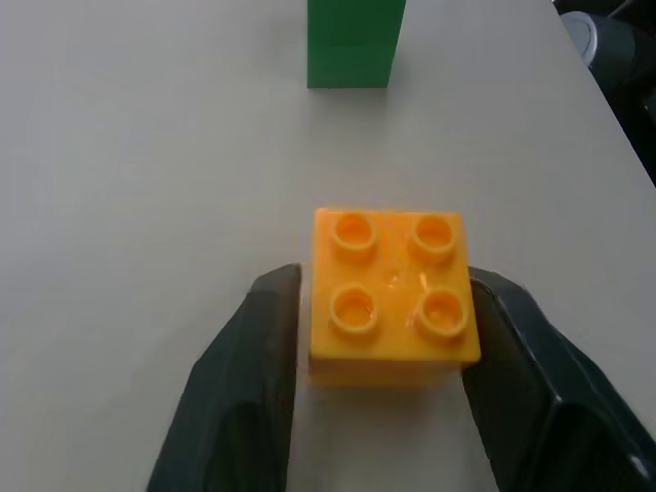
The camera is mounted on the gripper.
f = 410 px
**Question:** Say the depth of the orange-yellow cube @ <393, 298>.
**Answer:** 8.0 cm

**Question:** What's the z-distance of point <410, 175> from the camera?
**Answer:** 13.1 cm

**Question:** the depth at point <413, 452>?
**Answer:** 8.8 cm

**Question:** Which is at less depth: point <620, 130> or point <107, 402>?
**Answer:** Point <107, 402>

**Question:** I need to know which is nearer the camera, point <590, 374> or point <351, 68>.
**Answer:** Point <590, 374>

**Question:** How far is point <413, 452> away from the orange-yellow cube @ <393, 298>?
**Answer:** 3.6 cm

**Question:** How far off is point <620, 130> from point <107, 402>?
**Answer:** 18.7 cm

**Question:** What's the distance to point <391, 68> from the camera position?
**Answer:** 14.4 cm

